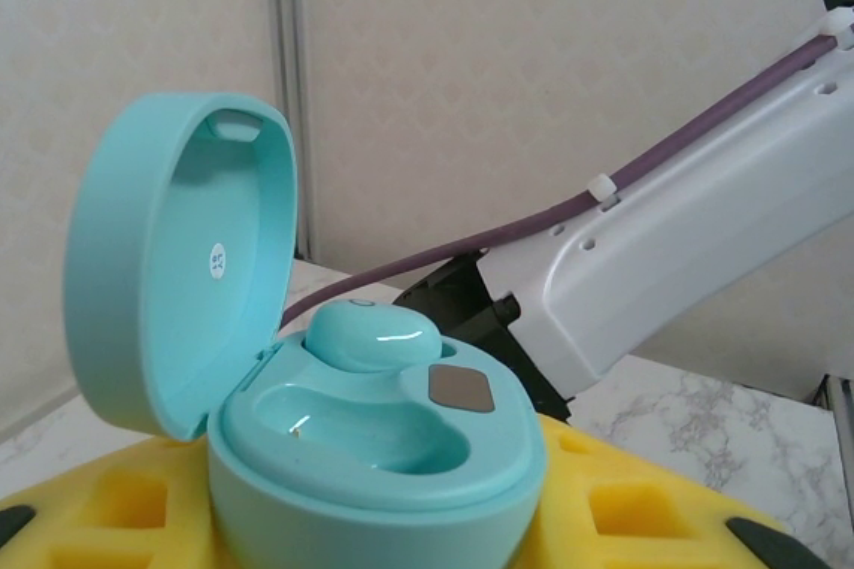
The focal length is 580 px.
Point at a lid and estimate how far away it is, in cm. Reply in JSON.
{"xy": [182, 235], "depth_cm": 8.0}
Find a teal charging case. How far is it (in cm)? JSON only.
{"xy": [378, 450], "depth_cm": 7.6}
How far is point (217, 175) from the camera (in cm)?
8.7
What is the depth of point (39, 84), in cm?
54.5
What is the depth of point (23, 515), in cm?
6.5
